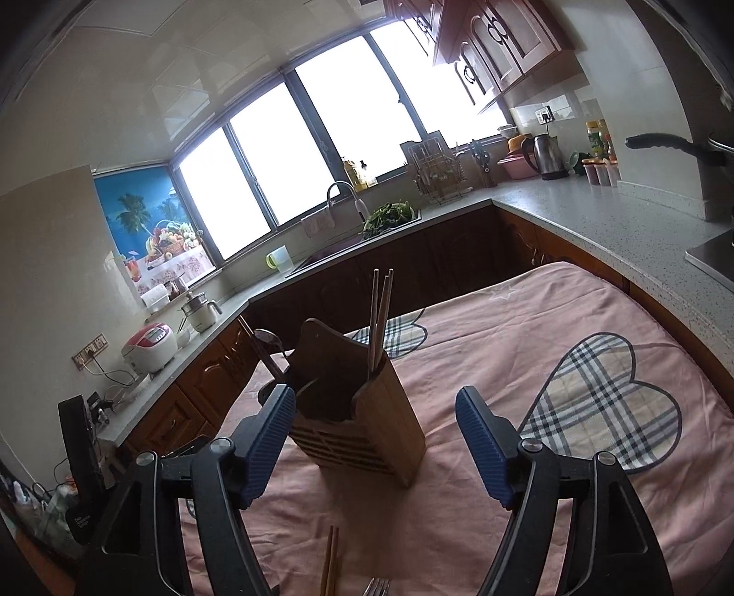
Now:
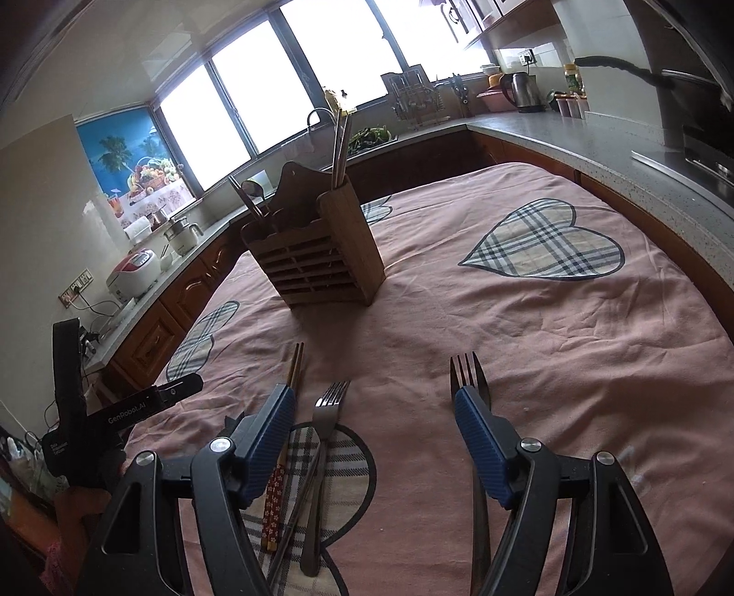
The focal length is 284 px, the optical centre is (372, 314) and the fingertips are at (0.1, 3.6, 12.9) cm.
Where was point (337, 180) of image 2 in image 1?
[374, 360]
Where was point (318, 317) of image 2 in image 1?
[352, 490]
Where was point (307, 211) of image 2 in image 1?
[336, 388]
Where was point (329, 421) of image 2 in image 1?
out of view
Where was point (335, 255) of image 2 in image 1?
[372, 452]
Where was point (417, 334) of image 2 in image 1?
[462, 539]
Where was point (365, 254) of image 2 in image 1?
[406, 438]
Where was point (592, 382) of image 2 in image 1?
out of view
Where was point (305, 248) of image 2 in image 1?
[337, 438]
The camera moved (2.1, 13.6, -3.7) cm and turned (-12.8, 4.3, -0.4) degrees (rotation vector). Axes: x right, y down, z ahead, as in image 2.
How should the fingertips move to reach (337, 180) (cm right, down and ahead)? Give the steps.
In image 1: (374, 360)
Lens distortion: too large to triangulate
Depth by eye ≈ 28.8 cm
Right of the camera ≈ -3.9 cm
Down from the camera ≈ -14.9 cm
Offset = (right, down, depth) - fingertips = (-3.9, -14.9, 28.8) - (0.1, 3.6, 12.9) = (-4.0, -18.5, 15.9) cm
If I closed now, would that point be between the fingertips? no
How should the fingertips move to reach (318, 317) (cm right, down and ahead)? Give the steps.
In image 1: (352, 490)
Lens distortion: too large to triangulate
Depth by eye ≈ 35.4 cm
Right of the camera ≈ -6.9 cm
Down from the camera ≈ 0.4 cm
Offset = (right, down, depth) - fingertips = (-6.9, 0.4, 35.4) - (0.1, 3.6, 12.9) = (-7.0, -3.2, 22.5) cm
If I closed now, would that point be between the fingertips? no
